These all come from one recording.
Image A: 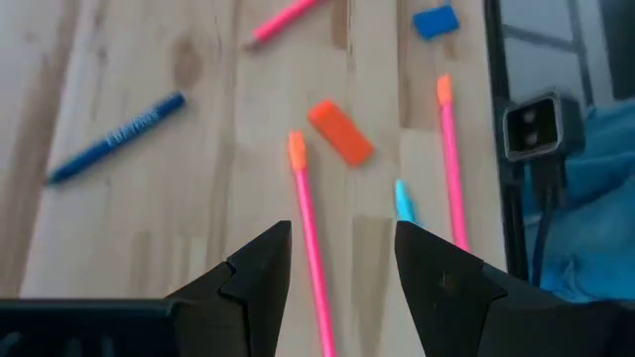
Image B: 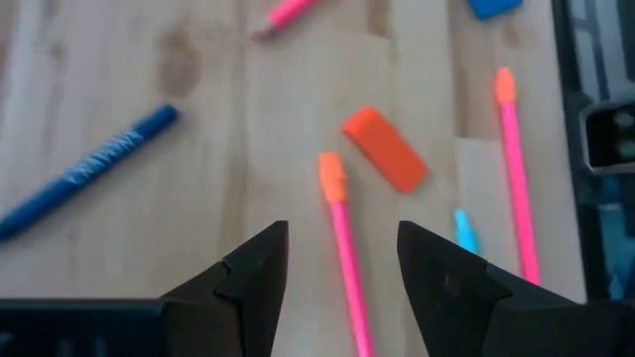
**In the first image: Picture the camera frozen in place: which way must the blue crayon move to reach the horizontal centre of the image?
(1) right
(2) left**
(1) right

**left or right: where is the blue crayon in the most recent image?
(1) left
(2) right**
(1) left

